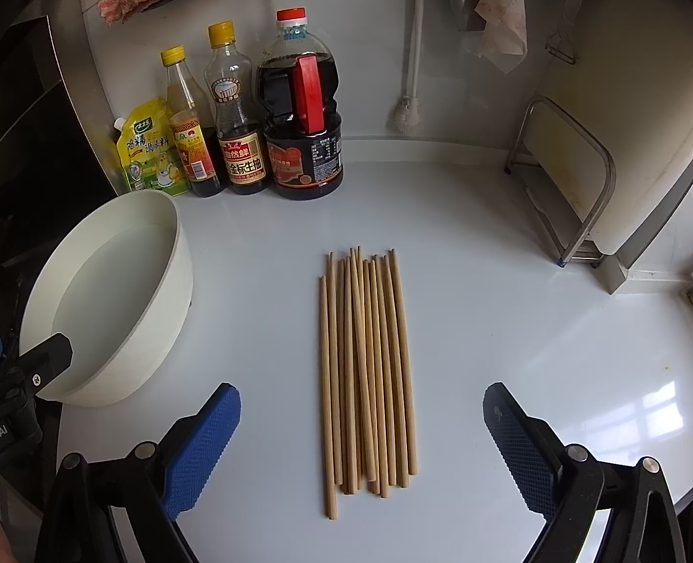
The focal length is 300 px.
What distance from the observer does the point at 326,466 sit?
213 mm

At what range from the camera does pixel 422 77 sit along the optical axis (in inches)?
13.83

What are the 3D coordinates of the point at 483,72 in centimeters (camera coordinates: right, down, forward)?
(19.3, -31.4, 33.3)

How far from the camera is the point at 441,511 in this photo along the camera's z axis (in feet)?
0.61

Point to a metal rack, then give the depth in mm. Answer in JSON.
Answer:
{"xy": [562, 182], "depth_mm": 315}

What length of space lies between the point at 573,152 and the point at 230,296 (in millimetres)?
453

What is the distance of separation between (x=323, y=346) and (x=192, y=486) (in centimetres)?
21.3

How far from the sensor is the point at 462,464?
21.0 centimetres

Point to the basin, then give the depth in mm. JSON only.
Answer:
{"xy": [115, 295], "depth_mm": 299}

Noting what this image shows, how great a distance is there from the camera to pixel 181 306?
276 millimetres

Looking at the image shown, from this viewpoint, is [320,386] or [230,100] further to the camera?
[230,100]

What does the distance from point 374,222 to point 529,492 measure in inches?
13.61

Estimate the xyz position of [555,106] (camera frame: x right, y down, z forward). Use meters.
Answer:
(0.275, -0.248, 0.285)

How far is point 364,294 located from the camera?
0.31 metres

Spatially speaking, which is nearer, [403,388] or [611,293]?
[403,388]

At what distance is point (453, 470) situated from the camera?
0.681ft

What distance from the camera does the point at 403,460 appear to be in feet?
0.69

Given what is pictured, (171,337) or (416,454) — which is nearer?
(416,454)

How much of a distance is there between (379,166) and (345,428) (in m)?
0.38
